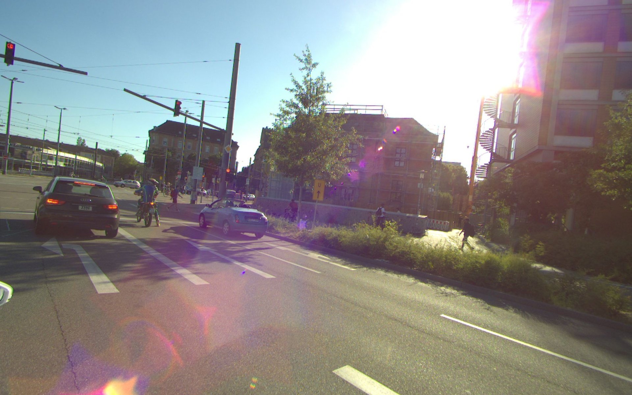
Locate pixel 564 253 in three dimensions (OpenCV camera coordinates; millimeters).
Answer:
(10148, 1864, 13325)

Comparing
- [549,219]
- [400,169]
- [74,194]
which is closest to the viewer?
[74,194]

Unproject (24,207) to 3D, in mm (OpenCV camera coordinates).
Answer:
(-11956, 45, 13262)

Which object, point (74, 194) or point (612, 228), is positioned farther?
point (612, 228)

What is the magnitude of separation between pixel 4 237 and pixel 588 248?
1812 centimetres

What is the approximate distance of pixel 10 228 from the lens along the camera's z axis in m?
8.20

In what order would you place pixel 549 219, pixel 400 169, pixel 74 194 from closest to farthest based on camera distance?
1. pixel 74 194
2. pixel 549 219
3. pixel 400 169

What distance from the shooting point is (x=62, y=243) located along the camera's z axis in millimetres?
7289

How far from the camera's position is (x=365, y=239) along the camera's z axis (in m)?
11.4

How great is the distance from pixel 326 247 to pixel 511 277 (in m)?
6.28

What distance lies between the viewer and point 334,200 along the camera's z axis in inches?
1568

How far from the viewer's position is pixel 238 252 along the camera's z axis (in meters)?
9.19

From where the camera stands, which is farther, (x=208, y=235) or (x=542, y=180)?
(x=542, y=180)

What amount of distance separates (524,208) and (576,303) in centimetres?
2075

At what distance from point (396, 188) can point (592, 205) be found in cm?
3116

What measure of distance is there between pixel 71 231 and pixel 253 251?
498cm

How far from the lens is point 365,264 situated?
10.1 metres

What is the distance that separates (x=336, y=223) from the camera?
989 inches

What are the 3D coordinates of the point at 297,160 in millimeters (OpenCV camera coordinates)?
(-868, -1907, 14100)

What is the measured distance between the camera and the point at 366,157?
4195 cm

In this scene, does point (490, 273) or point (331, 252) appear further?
point (331, 252)

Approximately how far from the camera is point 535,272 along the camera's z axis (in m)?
7.71

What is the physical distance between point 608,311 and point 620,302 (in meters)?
0.30
